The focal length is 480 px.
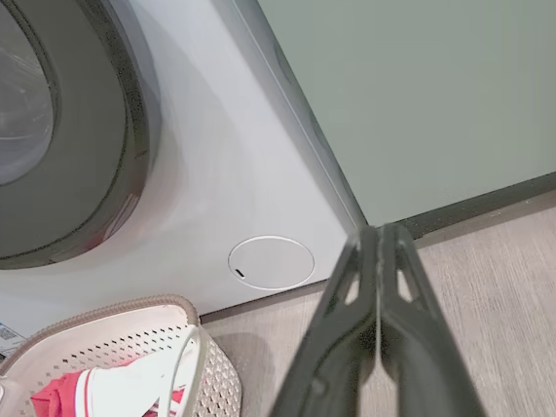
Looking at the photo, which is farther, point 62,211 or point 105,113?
point 62,211

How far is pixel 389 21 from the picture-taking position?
0.454 metres

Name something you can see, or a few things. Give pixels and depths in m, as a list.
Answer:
- basket (211,387): 0.578 m

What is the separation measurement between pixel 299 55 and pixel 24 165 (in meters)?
0.335

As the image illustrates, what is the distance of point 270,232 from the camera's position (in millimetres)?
643

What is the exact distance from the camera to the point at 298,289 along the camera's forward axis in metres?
0.762

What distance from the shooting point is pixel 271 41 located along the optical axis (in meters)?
0.491

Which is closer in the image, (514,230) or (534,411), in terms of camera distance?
(534,411)

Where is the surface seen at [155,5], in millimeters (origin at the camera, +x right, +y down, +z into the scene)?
(-108, -183, 455)

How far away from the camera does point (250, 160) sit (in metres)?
0.564

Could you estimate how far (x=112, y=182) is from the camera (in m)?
0.544

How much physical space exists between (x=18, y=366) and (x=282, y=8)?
57.6cm

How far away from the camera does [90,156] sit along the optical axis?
0.534 m

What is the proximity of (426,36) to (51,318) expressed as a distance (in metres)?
0.682

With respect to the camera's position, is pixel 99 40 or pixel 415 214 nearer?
pixel 99 40

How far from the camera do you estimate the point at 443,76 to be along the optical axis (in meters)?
0.487

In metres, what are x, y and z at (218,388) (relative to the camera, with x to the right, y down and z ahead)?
(-0.067, 0.213, 0.589)

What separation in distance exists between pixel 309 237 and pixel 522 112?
1.028 ft
